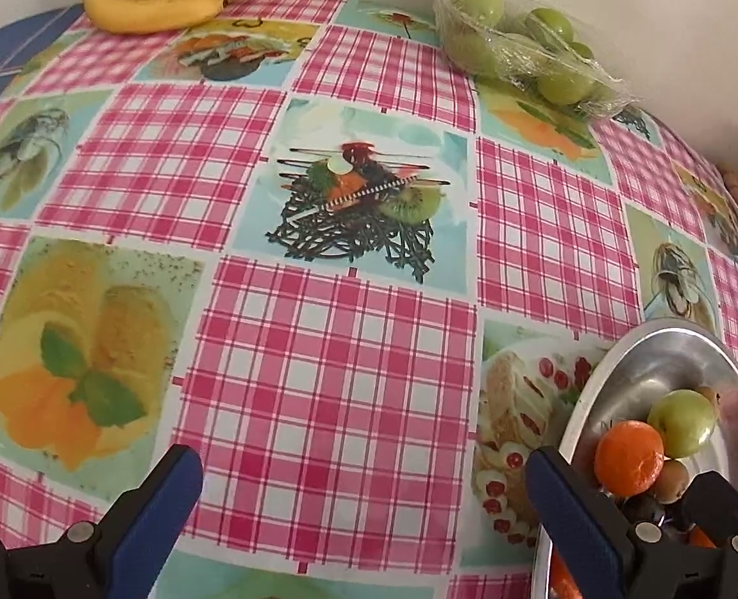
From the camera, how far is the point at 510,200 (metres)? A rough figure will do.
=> About 0.22 m
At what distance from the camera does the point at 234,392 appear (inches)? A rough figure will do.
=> About 6 in
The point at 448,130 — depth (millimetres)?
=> About 238 mm
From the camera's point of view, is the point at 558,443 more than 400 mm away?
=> No
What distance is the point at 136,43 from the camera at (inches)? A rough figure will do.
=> About 10 in
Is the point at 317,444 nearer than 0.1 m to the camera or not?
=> No
